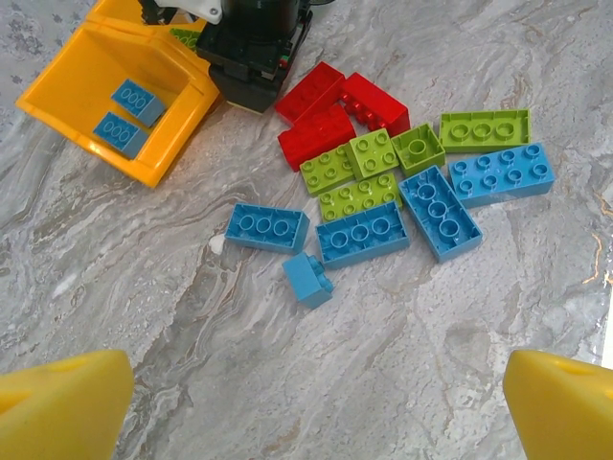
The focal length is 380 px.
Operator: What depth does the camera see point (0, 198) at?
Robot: Roughly 18.5 inches.
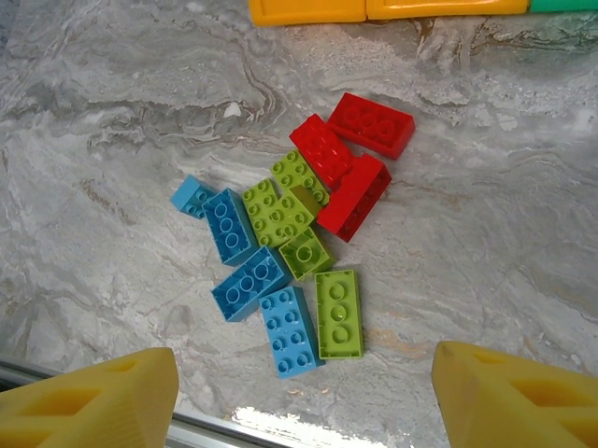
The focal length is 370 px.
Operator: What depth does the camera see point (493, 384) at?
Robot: Roughly 2.7 inches.
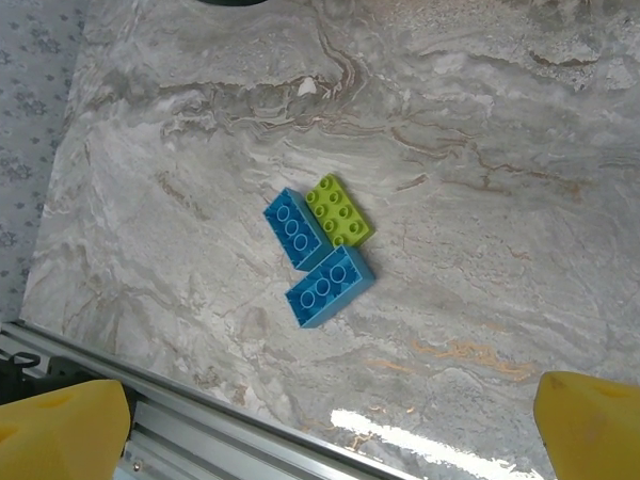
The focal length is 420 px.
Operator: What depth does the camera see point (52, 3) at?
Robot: Roughly 28.8 inches.
